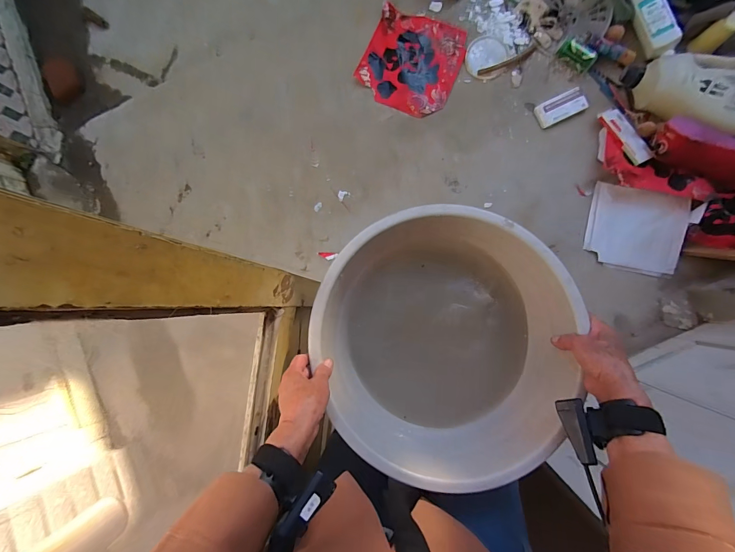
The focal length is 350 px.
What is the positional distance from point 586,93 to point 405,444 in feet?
4.08

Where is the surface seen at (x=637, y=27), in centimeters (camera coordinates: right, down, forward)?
(86.4, -79.5, 112.8)

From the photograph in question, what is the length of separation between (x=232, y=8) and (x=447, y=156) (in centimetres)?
95.9

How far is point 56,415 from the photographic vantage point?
3.494 feet

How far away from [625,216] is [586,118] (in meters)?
0.34

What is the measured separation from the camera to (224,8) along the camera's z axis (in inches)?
50.75

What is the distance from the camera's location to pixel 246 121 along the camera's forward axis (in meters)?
1.25

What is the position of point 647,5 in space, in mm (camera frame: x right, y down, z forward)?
(857, -827, 1079)

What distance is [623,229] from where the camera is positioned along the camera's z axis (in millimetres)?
1105

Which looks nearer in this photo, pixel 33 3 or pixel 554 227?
pixel 554 227

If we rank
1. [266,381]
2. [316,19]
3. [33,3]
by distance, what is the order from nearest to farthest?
1. [266,381]
2. [316,19]
3. [33,3]

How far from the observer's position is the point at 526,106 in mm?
1167

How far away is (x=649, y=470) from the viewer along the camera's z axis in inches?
13.06

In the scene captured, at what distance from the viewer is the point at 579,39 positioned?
1127 mm

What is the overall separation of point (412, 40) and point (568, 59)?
0.50 m

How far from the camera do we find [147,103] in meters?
1.30

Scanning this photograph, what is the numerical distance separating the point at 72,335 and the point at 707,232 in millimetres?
1981

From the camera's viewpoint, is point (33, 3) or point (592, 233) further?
point (33, 3)

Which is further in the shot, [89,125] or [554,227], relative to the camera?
[89,125]

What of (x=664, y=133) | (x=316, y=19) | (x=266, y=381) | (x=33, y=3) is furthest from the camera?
(x=33, y=3)

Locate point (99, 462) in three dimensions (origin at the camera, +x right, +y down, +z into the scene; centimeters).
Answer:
(-79.3, 55.1, 104.4)

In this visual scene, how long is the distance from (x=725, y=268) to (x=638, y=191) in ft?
1.03

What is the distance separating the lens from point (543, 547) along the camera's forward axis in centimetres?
66.9
